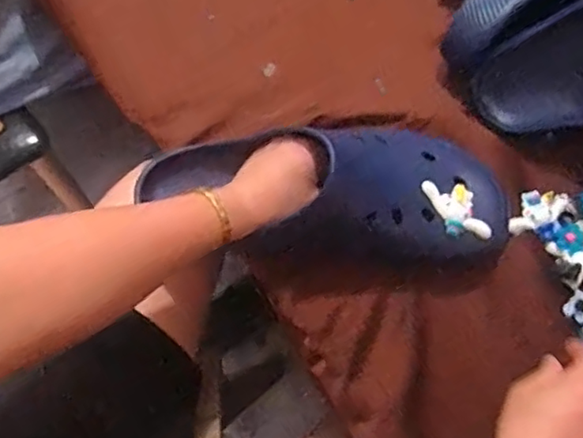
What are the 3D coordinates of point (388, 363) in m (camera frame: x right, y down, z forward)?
(0.081, 0.121, 0.518)

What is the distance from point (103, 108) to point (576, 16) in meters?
0.58

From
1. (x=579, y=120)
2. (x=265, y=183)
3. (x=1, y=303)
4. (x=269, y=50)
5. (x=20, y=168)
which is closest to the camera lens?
(x=1, y=303)

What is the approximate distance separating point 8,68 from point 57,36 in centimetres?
7.2

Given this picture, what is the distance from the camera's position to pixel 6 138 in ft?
2.58

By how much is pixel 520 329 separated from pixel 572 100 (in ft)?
0.66

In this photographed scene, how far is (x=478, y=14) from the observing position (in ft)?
1.77

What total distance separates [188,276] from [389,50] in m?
0.30

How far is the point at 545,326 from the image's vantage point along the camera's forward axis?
52.4 centimetres

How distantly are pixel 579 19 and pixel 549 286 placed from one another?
0.739 ft

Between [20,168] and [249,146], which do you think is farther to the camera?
[20,168]

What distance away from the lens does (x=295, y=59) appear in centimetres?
60.9

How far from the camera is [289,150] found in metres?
0.49

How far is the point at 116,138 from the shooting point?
83.6 centimetres

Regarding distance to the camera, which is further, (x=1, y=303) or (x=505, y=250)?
(x=505, y=250)

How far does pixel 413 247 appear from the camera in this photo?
1.623 ft

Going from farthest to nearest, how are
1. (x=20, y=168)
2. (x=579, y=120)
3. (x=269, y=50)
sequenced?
(x=20, y=168) > (x=269, y=50) > (x=579, y=120)

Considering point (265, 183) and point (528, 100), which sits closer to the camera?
point (265, 183)

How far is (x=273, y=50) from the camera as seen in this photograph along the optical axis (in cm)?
61.3

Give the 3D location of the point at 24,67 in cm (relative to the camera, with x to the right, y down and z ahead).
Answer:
(-32.9, -18.7, 76.0)

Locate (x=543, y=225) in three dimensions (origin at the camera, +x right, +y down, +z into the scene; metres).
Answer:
(0.220, 0.006, 0.537)

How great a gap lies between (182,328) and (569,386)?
1.121ft

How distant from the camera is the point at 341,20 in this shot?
24.39 inches
